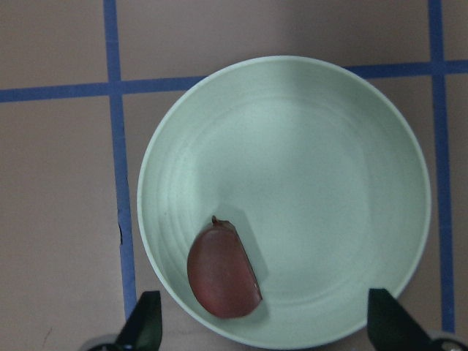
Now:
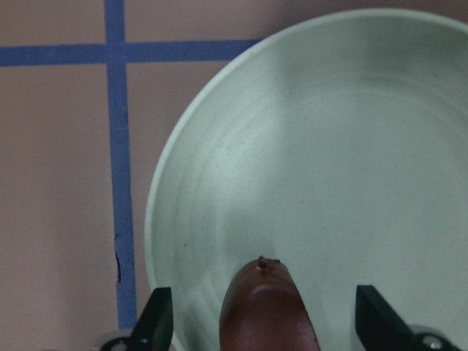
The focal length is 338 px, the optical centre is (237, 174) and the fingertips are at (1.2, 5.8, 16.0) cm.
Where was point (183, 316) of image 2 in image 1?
[165, 261]
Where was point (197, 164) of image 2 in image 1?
[171, 158]
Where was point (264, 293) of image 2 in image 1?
[216, 242]
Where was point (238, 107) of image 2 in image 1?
[196, 119]
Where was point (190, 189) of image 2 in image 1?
[167, 175]
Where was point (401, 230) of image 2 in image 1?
[309, 197]
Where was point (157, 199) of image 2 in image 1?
[144, 181]
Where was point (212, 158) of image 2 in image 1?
[181, 154]
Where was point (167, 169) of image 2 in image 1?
[149, 161]
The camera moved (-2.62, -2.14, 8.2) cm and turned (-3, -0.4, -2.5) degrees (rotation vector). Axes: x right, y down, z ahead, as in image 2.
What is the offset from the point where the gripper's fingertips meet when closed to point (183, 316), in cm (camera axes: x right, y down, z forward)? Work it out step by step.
Match in image 1: (165, 261)
Lens distortion: small
With the camera's turn undone = (165, 261) rotated by (3, 0.4, 2.5) degrees = (165, 239)
Shift in y = 239 - 316 = -77 px
Pixels from centre = 239 - 174 = 65 px
Depth = (focal length · move down - pixels from centre · move ahead) / shift = (338 · (-2.14) - 65 · 8.2) / (-77) = (-723.32 - 533) / (-77) = -1256.32 / (-77) = 16.3 cm
Right of the camera = (x - centre x) · depth / focal length = (183 - 237) · 16.3 / 338 = -2.6 cm
Down from the camera = (y - centre y) · depth / focal length = (316 - 174) · 16.3 / 338 = 6.8 cm
Offset = (right, down, depth) - fingertips = (-2.6, 6.8, 16.3) - (1.2, 5.8, 16.0) = (-3.8, 1.0, 0.3) cm
Between the fingers? maybe
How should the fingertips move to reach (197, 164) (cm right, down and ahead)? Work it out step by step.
Match in image 1: (171, 158)
Lens distortion: small
With the camera's turn undone = (171, 158) rotated by (3, 0.4, 2.5) degrees = (174, 137)
Shift in y = 137 - 164 = -27 px
Pixels from centre = 137 - 174 = -37 px
Depth = (focal length · move down - pixels from centre · move ahead) / shift = (338 · (-2.14) - (-37) · 8.2) / (-27) = (-723.32 - (-303.4)) / (-27) = -419.92 / (-27) = 15.6 cm
Right of the camera = (x - centre x) · depth / focal length = (197 - 237) · 15.6 / 338 = -1.8 cm
Down from the camera = (y - centre y) · depth / focal length = (164 - 174) · 15.6 / 338 = -0.5 cm
Offset = (right, down, depth) - fingertips = (-1.8, -0.5, 15.6) - (1.2, 5.8, 16.0) = (-3.0, -6.3, -0.4) cm
Between the fingers? no
